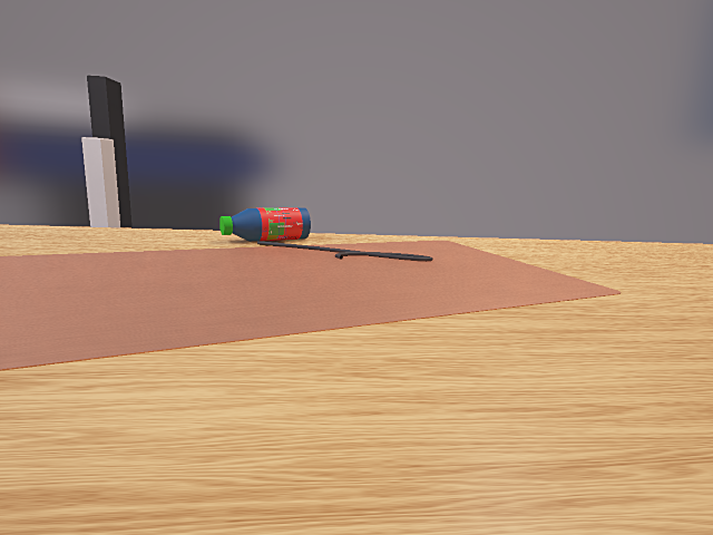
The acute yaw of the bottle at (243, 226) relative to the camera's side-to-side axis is 30 degrees.
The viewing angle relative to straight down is 77 degrees.
